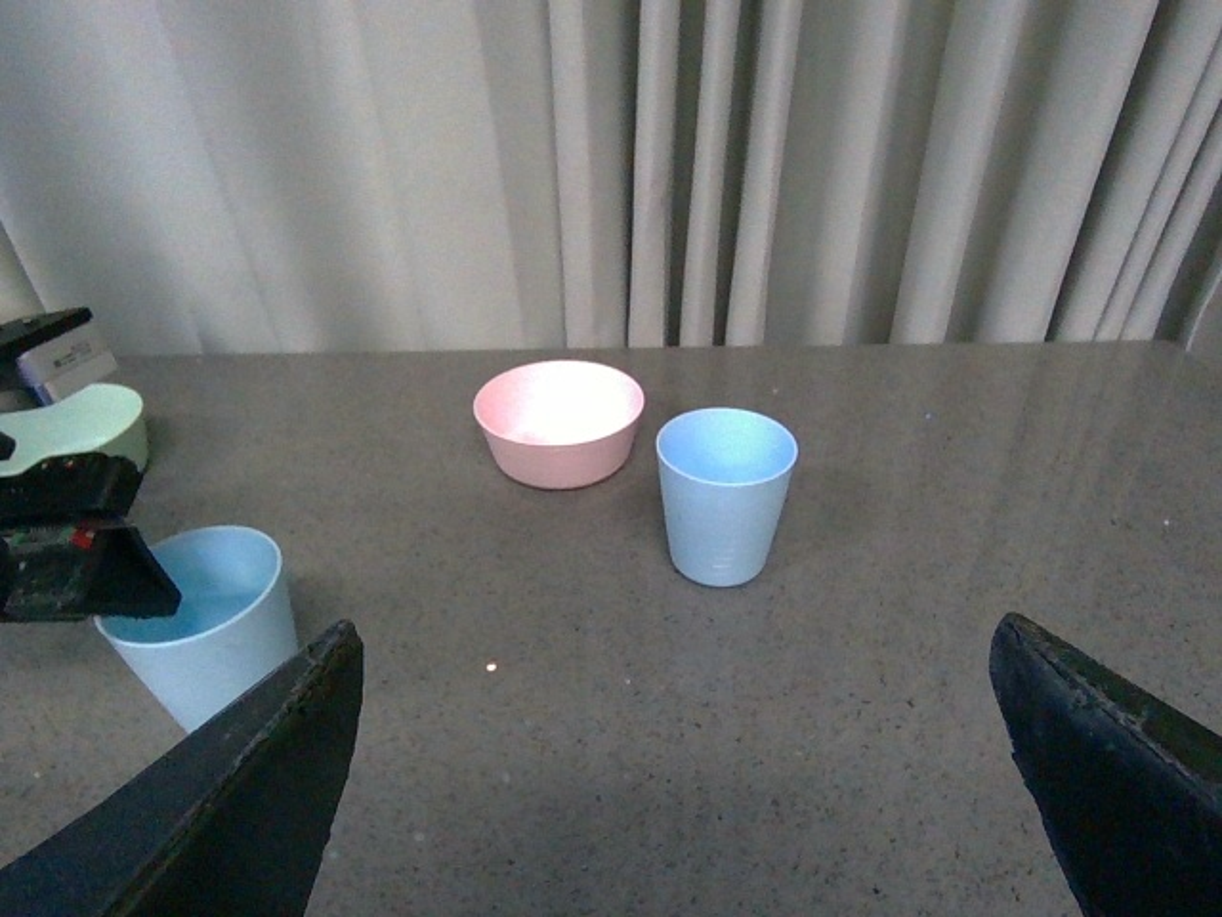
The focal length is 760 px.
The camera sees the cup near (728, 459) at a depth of 45.5 cm.
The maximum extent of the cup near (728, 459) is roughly 10.3 cm.
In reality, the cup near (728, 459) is 6.4 cm wide.
